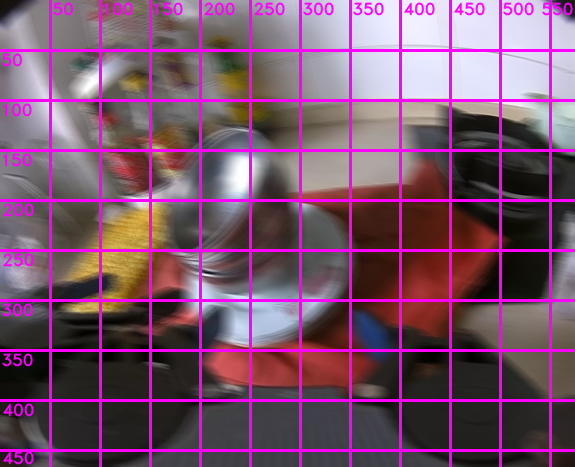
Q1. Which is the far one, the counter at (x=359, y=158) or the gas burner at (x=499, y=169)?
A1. The counter.

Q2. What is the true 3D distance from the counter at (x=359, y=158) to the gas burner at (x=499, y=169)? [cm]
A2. Around 23.0cm.

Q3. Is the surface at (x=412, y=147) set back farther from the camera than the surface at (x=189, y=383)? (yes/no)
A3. Yes.

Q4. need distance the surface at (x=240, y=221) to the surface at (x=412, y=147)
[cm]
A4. Around 37.0cm.

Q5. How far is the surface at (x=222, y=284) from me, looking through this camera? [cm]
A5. Around 20.4cm.

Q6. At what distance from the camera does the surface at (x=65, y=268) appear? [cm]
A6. Around 48.1cm.

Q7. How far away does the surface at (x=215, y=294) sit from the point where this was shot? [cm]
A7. Around 26.6cm.

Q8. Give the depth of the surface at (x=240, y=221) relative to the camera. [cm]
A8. Around 17.0cm.

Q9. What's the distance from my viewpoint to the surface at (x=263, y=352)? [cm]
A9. Around 22.7cm.

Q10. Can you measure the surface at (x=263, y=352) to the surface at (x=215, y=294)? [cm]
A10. Around 8.0cm.

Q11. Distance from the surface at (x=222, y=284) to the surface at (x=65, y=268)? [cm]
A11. Around 56.8cm.

